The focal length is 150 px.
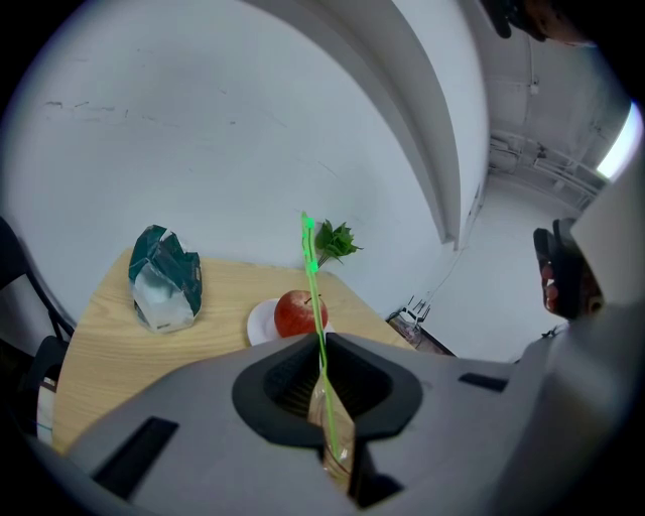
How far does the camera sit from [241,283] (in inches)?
11.75

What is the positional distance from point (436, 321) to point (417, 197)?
239.8 cm

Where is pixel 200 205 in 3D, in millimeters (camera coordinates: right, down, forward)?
(-259, -113, 265)

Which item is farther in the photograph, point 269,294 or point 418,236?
point 418,236

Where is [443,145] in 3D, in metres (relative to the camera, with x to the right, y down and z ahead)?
(0.567, -0.523, 0.497)

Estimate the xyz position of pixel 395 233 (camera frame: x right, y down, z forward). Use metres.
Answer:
(0.405, -0.136, 0.783)

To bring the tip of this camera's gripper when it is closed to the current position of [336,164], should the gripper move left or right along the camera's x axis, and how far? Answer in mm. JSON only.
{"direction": "right", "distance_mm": 34}

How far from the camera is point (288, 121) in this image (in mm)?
276

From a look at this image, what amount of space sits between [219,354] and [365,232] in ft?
2.011

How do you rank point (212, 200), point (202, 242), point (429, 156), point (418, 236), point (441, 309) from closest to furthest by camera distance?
point (212, 200) < point (202, 242) < point (429, 156) < point (418, 236) < point (441, 309)

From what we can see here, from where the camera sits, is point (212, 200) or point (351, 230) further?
point (351, 230)

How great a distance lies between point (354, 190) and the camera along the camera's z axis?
48.4cm

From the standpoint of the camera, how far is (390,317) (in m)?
1.678

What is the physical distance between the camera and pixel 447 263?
2.103 meters

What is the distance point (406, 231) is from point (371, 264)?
0.333 meters

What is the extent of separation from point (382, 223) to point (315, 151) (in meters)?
0.448

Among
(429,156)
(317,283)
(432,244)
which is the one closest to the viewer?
(317,283)

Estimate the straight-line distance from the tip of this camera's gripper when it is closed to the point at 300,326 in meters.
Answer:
0.091

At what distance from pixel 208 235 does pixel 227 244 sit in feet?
0.167

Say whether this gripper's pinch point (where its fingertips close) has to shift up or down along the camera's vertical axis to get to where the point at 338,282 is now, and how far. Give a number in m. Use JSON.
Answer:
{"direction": "down", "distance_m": 0.037}

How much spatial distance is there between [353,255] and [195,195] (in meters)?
0.580

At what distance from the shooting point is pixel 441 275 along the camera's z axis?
214.5 cm

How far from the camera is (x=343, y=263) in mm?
635

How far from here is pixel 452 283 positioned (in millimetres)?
2031

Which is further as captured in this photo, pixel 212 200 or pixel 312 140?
pixel 312 140

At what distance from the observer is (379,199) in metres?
0.575

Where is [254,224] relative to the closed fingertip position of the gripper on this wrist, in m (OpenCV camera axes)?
(-0.176, -0.138, 0.247)
